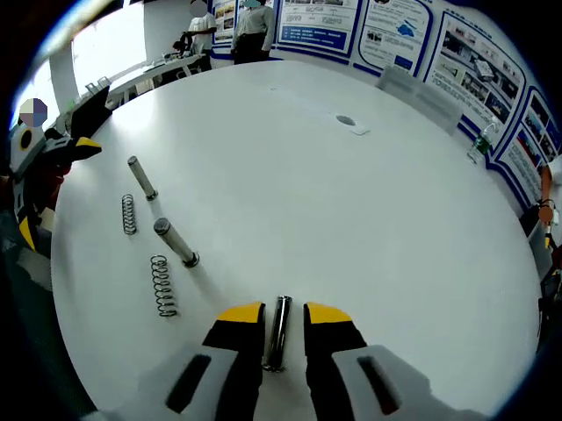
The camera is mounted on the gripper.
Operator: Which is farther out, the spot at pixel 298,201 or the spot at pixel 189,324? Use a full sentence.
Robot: Between the spot at pixel 189,324 and the spot at pixel 298,201, the one that lies farther from the camera is the spot at pixel 298,201.
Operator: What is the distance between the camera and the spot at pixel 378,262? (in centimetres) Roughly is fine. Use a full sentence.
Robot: Relative to the camera, the spot at pixel 378,262 sits at a depth of 16 centimeters.
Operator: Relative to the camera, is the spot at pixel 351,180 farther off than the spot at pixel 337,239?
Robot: yes
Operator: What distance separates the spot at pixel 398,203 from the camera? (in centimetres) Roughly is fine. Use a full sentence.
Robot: The spot at pixel 398,203 is at a depth of 20 centimeters.
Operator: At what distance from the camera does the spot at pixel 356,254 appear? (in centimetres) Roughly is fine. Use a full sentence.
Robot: Measured from the camera, the spot at pixel 356,254 is 16 centimeters away.
